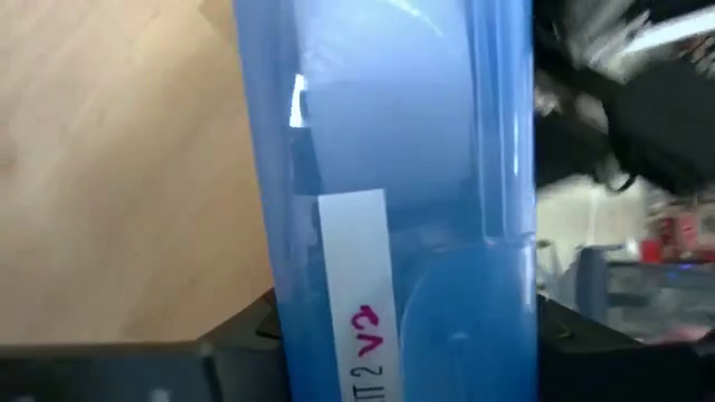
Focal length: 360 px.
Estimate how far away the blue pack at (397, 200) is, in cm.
5.7
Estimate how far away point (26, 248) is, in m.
0.136
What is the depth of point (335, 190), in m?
0.055
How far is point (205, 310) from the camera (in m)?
0.184
